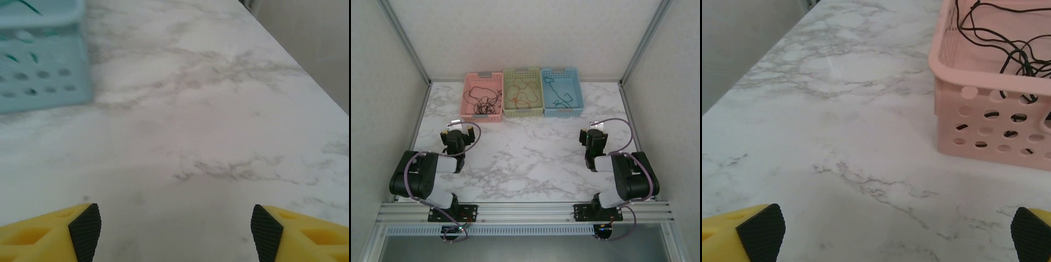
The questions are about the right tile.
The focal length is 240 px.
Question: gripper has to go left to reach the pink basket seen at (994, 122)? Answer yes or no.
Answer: No

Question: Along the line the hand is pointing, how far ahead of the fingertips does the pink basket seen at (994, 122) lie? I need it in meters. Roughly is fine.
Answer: Close to 0.06 m.

